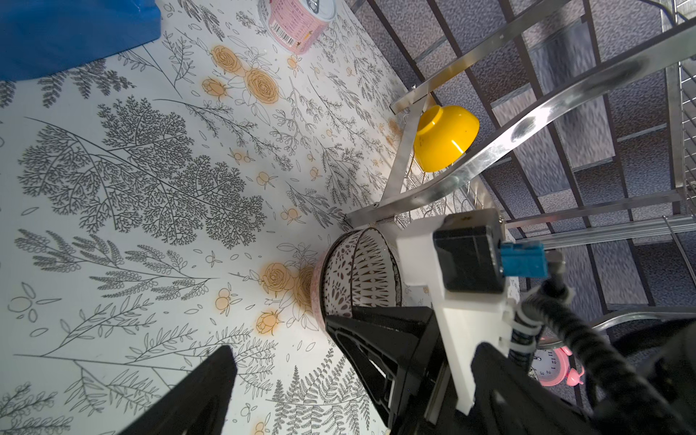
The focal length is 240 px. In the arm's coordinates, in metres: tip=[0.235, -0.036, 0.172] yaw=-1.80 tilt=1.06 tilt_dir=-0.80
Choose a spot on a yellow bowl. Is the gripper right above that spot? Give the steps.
Yellow bowl: pixel (448, 125)
Spot straight below the gripper: (220, 333)
Gap right in the image ≈ 0.237 m
Gap up in the image ≈ 0.257 m
Image right, in the arm's axes = (cos(yaw), sin(yaw)) = (cos(-1.80), sin(-1.80)) = (-0.227, -0.974)
Image up, in the arm's axes = (-sin(yaw), cos(yaw)) = (0.974, -0.227)
Move = gap right × image right + gap up × image up = 0.237 × (-0.227, -0.974) + 0.257 × (0.974, -0.227) = (0.197, -0.289) m
Goal = tip + move = (0.235, -0.036) + (0.197, -0.289) = (0.432, -0.325) m
Distance to move = √(0.197² + (-0.289)²) = 0.350 m
Lined up (within 0.02 m)? 0.350 ≥ 0.02, so no
